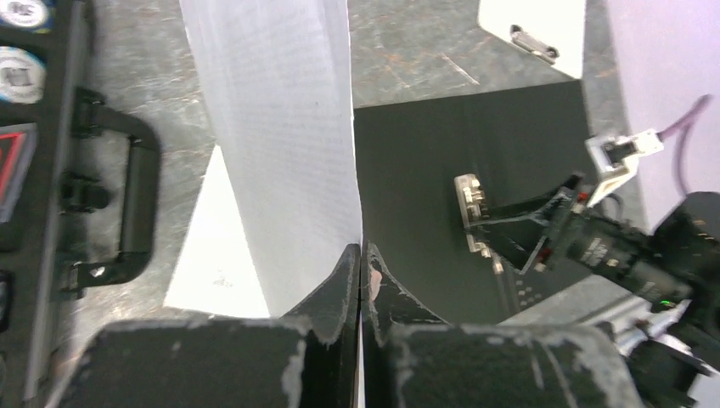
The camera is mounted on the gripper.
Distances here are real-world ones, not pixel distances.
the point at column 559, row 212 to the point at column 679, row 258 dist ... 3.9 in
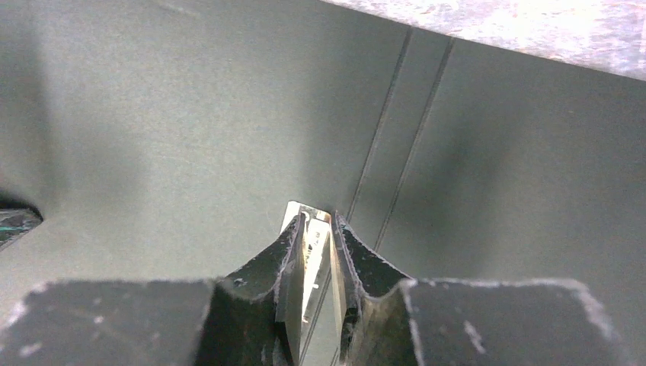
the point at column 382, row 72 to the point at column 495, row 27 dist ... 2.1 in
